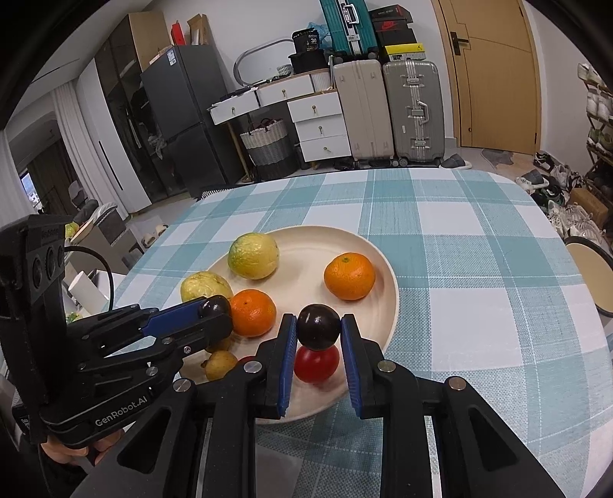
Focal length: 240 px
Q1. For this image, determine the depth of the surface at 177,111.
1: 1485 mm
2: 5164 mm
3: 9630 mm
4: 2769 mm
A1. 1

Q2. For this image, determine the depth of the surface at 389,333.
1: 16 mm
2: 153 mm
3: 71 mm
4: 33 mm
A2. 2

Q3. For this image, determine the depth of the surface at 126,237.
1: 1375 mm
2: 236 mm
3: 425 mm
4: 764 mm
A3. 1

Q4. For this image, determine the depth of the surface at 250,123.
1: 907 mm
2: 1678 mm
3: 3105 mm
4: 490 mm
A4. 2

Q5. For this image, determine the depth of the surface at 253,372.
1: 75 mm
2: 162 mm
A5. 1

Q6. For this image, determine the depth of the surface at 214,285.
1: 502 mm
2: 780 mm
3: 208 mm
4: 323 mm
A6. 3

